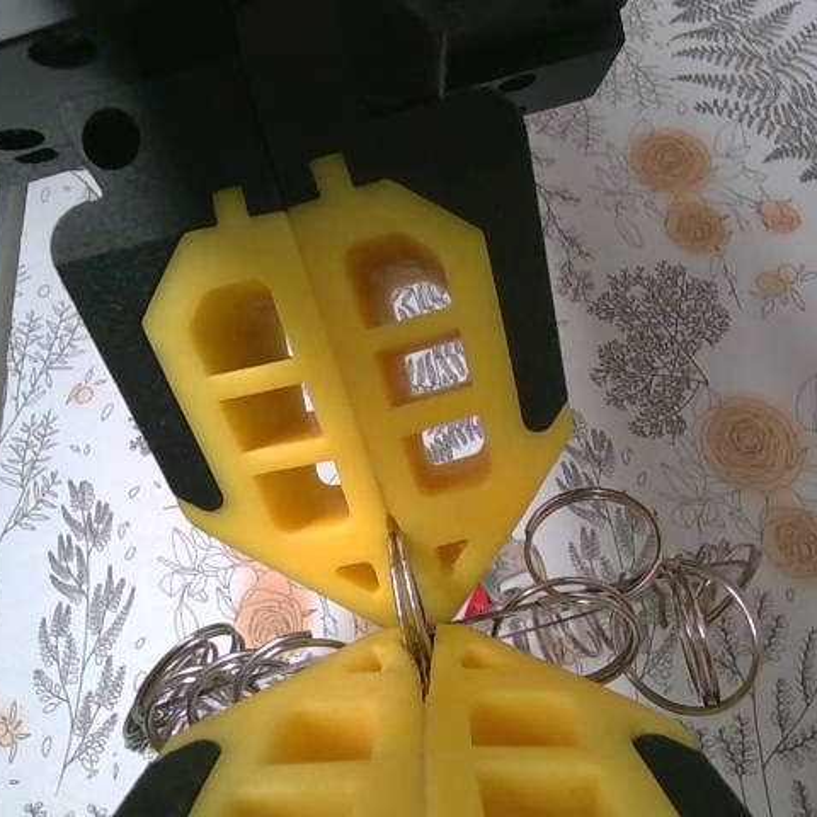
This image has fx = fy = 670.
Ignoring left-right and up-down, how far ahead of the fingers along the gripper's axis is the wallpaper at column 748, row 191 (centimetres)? Roughly 25.7 cm
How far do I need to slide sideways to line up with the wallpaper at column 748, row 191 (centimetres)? Right: 15.9 cm
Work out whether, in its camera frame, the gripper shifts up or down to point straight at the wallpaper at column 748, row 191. Up
